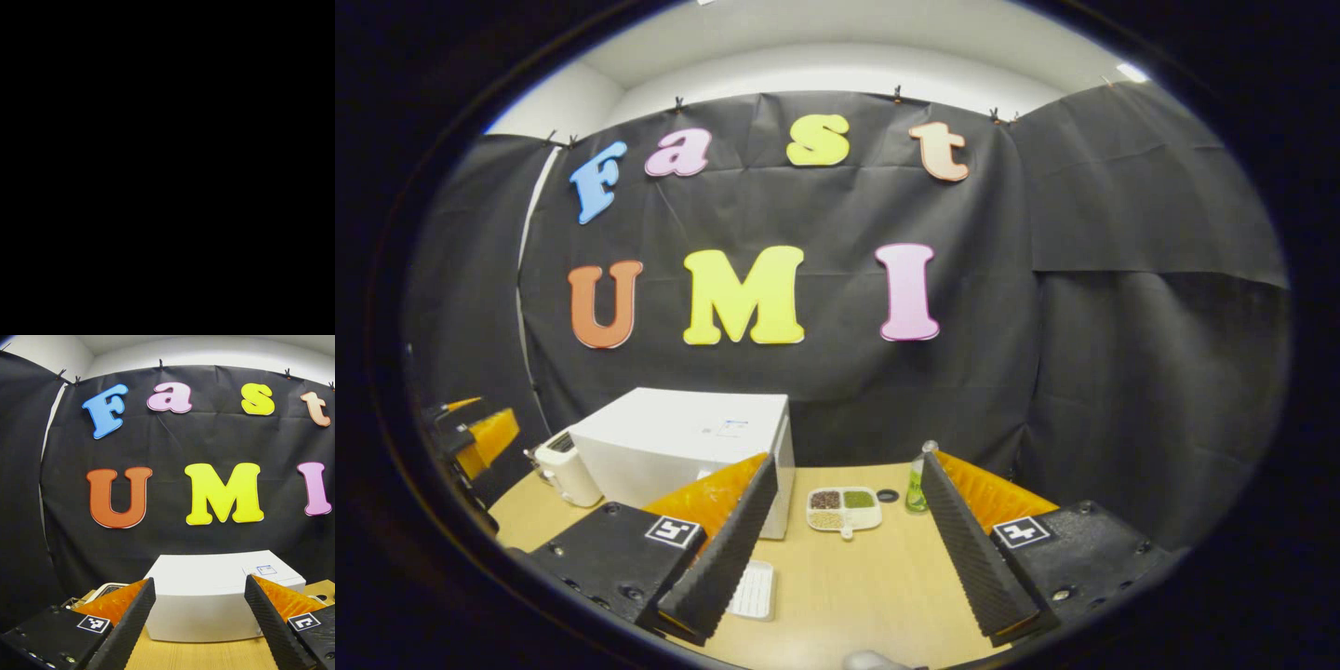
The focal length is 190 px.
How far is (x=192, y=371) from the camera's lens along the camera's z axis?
751 mm

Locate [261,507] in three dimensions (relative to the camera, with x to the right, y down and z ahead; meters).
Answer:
(0.411, 0.024, 0.727)

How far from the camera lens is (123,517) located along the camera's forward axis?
0.76 m

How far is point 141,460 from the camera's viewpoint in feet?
2.54

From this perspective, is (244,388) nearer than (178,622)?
No

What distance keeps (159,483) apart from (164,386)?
22.53 inches

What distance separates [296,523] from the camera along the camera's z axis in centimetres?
68.0

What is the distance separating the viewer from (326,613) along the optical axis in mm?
48

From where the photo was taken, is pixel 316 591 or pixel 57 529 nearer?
pixel 316 591

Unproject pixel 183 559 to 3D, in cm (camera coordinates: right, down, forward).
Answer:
(4.4, 19.8, 53.7)

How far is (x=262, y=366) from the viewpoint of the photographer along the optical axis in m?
0.70

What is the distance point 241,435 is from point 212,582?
70.4 centimetres

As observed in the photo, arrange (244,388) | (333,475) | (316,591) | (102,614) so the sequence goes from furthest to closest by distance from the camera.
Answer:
1. (244,388)
2. (333,475)
3. (316,591)
4. (102,614)

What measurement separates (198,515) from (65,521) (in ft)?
1.96

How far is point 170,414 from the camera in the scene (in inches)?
30.16

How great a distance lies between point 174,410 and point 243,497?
0.55 m

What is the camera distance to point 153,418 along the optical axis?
30.44 inches

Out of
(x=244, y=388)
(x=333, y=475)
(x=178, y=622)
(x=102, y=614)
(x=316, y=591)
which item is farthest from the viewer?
(x=244, y=388)

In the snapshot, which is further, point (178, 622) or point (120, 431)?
point (120, 431)

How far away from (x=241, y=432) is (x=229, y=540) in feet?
1.84

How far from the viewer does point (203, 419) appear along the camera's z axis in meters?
0.75

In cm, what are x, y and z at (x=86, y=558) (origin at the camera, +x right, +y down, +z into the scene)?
(-38.8, 28.8, 75.6)

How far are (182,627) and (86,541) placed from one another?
22.94 inches
